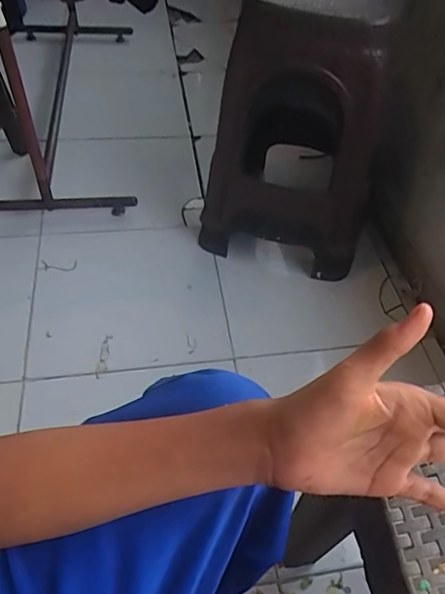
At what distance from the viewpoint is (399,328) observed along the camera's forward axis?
25.9 centimetres

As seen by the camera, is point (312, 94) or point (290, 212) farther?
point (290, 212)

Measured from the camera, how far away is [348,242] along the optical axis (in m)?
1.118

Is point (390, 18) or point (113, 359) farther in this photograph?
point (113, 359)

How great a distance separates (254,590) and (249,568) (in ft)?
1.274

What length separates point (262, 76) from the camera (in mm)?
874

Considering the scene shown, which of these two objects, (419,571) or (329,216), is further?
(329,216)

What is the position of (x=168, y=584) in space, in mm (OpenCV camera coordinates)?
(-38, 203, 345)

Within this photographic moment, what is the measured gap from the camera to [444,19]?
92.1cm

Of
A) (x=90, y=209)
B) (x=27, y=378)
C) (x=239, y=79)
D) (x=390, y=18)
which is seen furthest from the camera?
(x=90, y=209)

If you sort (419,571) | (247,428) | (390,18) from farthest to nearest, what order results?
(390,18) → (419,571) → (247,428)

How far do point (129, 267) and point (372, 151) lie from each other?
59.5 cm

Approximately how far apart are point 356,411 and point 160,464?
0.427ft

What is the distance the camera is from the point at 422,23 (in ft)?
3.064

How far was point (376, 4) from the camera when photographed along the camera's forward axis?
82.6cm

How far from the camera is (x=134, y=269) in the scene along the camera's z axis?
1171 millimetres

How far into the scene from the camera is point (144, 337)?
1035mm

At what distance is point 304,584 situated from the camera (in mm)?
730

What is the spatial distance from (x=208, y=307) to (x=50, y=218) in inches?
19.89

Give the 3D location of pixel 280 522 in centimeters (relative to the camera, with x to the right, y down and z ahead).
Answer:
(4.6, 18.0, 39.0)

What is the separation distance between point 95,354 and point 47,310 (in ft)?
0.555

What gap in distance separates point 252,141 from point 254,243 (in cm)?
22.0

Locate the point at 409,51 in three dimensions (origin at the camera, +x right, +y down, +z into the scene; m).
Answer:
(0.361, -0.473, 0.959)
